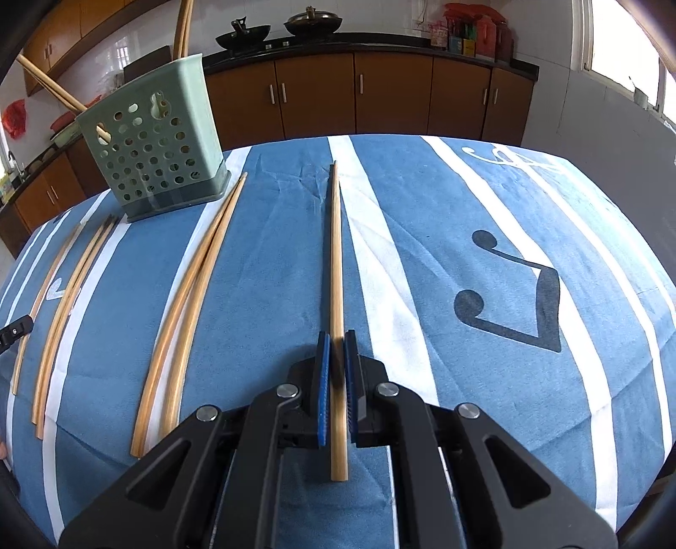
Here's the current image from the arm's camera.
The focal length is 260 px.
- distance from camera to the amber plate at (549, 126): Not in this picture
- the cloth at (507, 273) depth (from camera): 15.5 centimeters
- the surface at (396, 243)–the surface at (421, 253) distance: 1.9 centimeters
